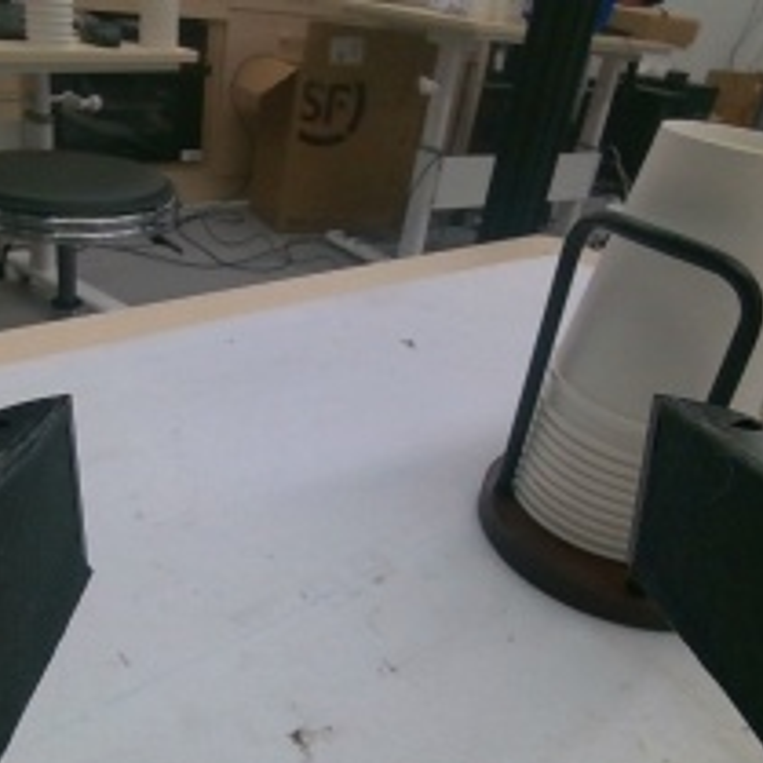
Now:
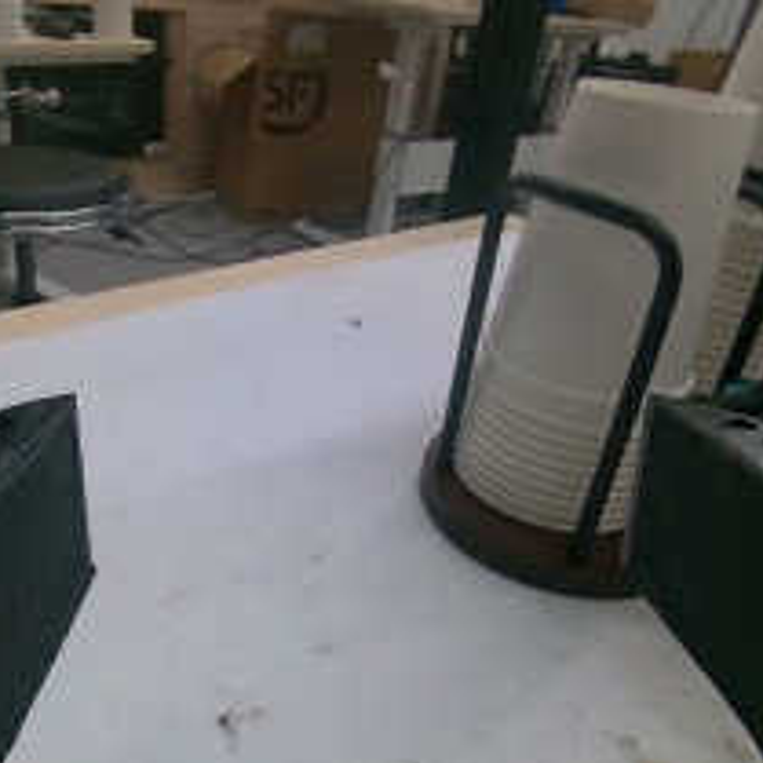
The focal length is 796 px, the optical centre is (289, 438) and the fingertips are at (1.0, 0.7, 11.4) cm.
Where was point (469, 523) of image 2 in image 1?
[530, 551]
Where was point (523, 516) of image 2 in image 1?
[587, 546]
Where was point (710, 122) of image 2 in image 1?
out of view
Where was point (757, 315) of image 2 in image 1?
out of view
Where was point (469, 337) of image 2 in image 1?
[537, 366]
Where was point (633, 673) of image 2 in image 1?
[695, 707]
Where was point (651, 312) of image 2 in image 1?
[729, 353]
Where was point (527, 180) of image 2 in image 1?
[606, 218]
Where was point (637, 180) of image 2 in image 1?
[719, 223]
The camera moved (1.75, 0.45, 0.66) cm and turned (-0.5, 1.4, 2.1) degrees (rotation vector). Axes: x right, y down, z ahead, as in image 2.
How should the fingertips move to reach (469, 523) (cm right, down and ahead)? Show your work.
Match in image 1: (530, 551)
Lens distortion: small
Without the rotation = (530, 551) rotated by (0.5, -1.4, -2.1) degrees = (512, 535)
Disparity in x = 512 - 469 = 43 px
Pixels from centre = 512 - 289 = 223 px
Depth = (focal length · move right - pixels from centre · move ahead) / disparity = (796 · 1.75 - 223 · 0.66) / 43 = (1393 - 147.18) / 43 = 1245.82 / 43 = 29.0 cm
Right of the camera = (x - centre x) · depth / focal length = (469 - 289) · 29.0 / 796 = 6.6 cm
Down from the camera = (y - centre y) · depth / focal length = (523 - 438) · 29.0 / 796 = 3.1 cm
Offset = (right, down, depth) - fingertips = (6.6, 3.1, 29.0) - (1.0, 0.7, 11.4) = (5.6, 2.4, 17.6) cm
Is that point where the fingertips would close? no
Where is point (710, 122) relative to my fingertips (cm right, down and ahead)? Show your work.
Match in image 1: out of view, so can't triangulate
Depth by eye ≈ 22.3 cm
Right of the camera ≈ 11.9 cm
Down from the camera ≈ -9.0 cm
Offset = (right, down, depth) - fingertips = (11.9, -9.0, 22.3) - (1.0, 0.7, 11.4) = (10.9, -9.7, 10.9) cm
Is that point where the fingertips would close? no
